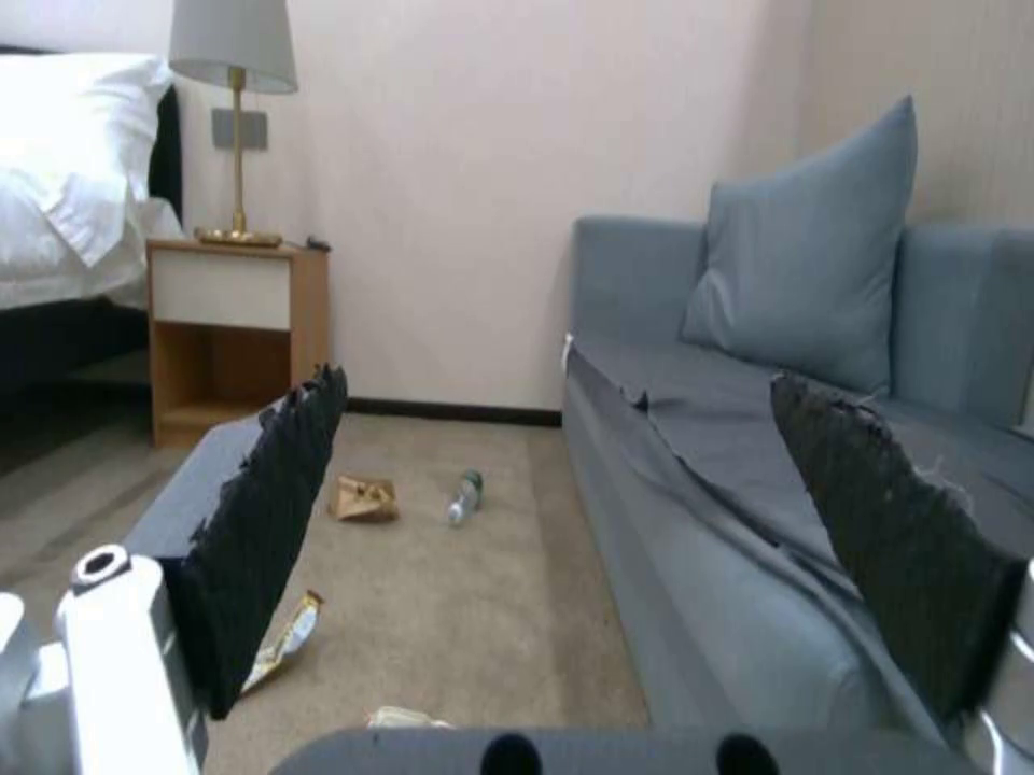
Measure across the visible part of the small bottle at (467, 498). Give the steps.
Real span: about 14.3 cm
Opposite edges: (455, 526), (478, 473)
Span in pixels = sqrt((478 - 455)^2 + (526 - 473)^2) = 58 px
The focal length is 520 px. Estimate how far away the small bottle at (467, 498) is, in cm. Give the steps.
Distance = focal length * real span / span in pixels = 520 * 14.3 / 58 = 128.2 cm
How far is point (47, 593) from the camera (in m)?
0.876
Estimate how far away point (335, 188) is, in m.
1.772
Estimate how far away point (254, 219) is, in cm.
176.7
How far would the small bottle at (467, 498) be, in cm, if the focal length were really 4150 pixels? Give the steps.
Distance = focal length * real span / span in pixels = 4150 * 14.3 / 58 = 1023.2 cm
